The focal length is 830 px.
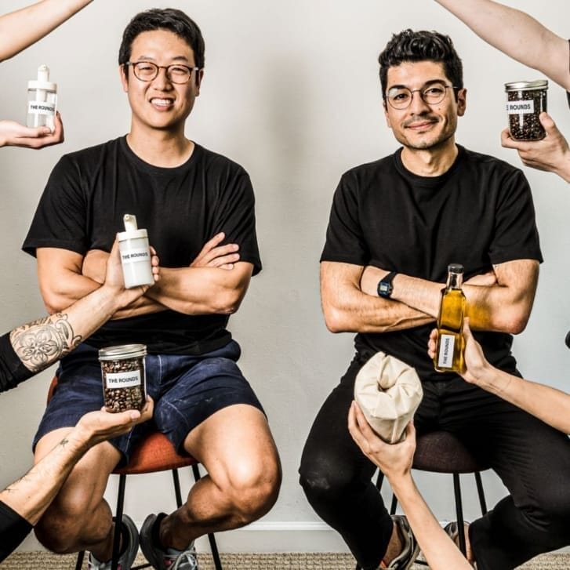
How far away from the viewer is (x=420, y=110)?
227 cm

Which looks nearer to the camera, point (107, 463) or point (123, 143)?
point (107, 463)

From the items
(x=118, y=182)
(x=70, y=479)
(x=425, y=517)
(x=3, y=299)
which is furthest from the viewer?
(x=3, y=299)

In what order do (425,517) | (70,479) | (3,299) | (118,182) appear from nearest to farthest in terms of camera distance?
(425,517) → (70,479) → (118,182) → (3,299)

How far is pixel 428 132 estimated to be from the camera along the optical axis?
2.28m

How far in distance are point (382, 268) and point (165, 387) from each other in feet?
2.23

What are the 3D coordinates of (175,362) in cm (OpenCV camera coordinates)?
(-30, 21, 226)

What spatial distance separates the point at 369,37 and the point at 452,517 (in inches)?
63.8

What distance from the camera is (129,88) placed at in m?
2.33

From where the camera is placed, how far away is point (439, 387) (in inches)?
87.0

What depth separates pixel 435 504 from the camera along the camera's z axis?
284cm

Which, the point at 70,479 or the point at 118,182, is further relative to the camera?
the point at 118,182

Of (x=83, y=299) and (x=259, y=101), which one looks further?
(x=259, y=101)

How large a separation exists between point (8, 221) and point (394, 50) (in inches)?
53.5

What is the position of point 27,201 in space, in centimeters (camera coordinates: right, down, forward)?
(-84, -28, 273)

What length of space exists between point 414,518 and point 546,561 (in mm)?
1616

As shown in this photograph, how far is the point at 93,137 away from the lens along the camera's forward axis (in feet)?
8.86

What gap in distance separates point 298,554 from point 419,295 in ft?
3.83

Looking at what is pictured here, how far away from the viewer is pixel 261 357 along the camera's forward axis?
9.20 feet

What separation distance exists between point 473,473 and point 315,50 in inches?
59.4

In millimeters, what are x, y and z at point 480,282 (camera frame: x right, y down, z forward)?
(521, -6, 2219)

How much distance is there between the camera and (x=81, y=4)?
6.63 ft

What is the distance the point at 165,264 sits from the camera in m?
2.32
